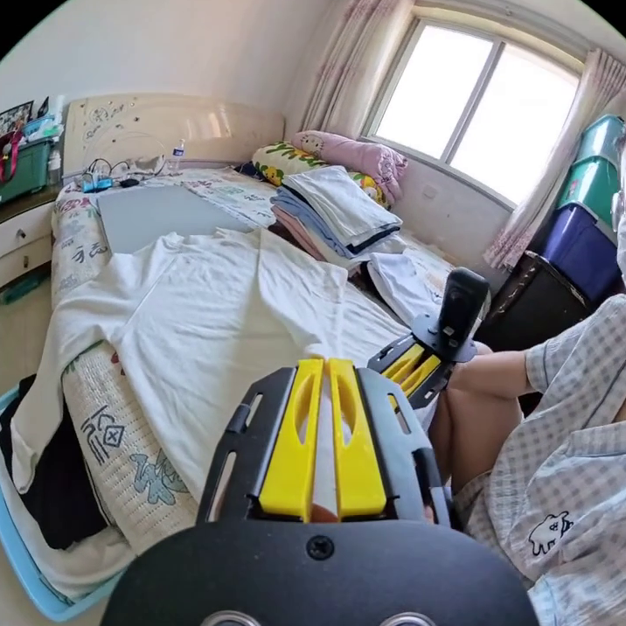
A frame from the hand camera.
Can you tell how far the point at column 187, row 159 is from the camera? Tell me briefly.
209 centimetres, roughly.
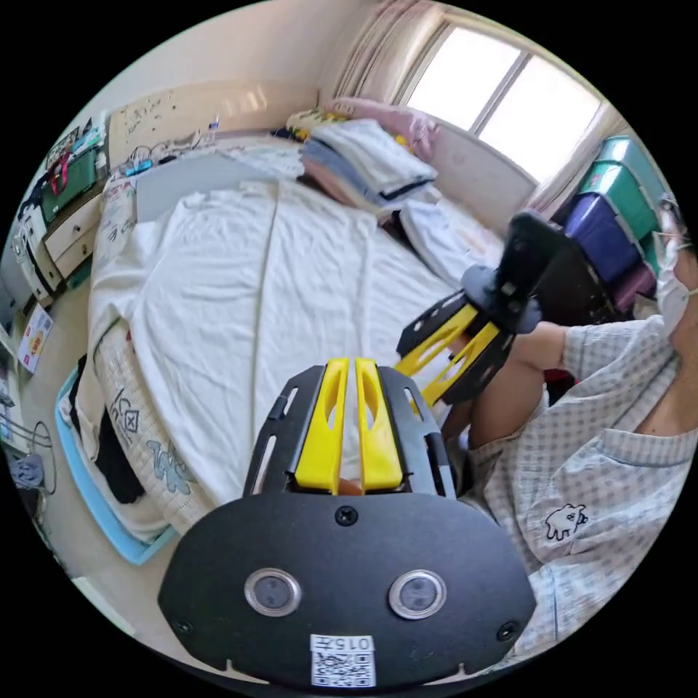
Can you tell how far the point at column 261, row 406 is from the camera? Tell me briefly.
26 centimetres, roughly.
